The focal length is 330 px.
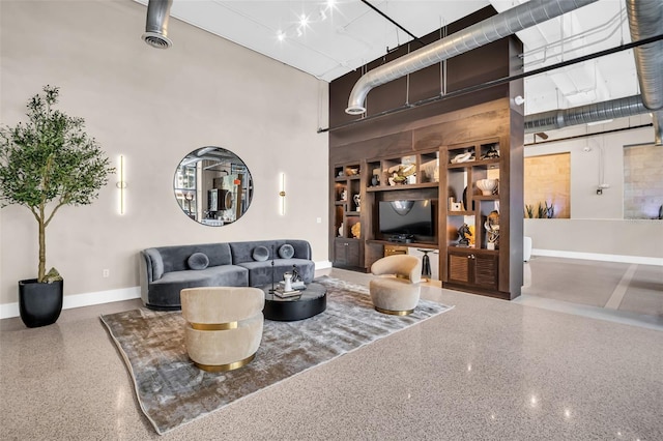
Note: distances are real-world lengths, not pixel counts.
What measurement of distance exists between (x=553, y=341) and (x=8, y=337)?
5939 millimetres

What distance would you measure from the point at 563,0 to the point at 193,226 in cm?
611

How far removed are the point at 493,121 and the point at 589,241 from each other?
24.0ft

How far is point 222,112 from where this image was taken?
20.9 feet

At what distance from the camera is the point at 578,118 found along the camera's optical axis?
7.08 m

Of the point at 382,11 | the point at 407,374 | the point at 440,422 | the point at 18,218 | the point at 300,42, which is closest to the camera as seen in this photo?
the point at 440,422

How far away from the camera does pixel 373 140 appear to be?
744cm

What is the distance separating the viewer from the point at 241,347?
2861 millimetres

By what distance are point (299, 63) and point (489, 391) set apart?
714 centimetres

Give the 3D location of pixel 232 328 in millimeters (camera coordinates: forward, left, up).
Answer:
(2805, 838, -917)

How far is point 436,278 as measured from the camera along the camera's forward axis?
6.20m

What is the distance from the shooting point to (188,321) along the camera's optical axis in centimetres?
286

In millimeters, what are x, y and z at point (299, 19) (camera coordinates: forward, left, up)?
(5754, 549, 3503)

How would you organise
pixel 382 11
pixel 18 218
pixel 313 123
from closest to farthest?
pixel 18 218
pixel 382 11
pixel 313 123

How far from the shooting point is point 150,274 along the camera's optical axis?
4.71 m

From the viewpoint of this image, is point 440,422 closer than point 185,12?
Yes

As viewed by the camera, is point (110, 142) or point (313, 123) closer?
point (110, 142)

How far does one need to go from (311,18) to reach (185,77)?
244 centimetres

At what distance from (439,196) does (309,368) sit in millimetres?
4266

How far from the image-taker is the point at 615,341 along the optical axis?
11.8ft

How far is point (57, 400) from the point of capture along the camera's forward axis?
2.43 m

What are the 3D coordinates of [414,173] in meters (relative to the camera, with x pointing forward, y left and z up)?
(6.74, -1.70, 0.96)

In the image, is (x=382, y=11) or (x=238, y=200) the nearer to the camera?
(x=382, y=11)
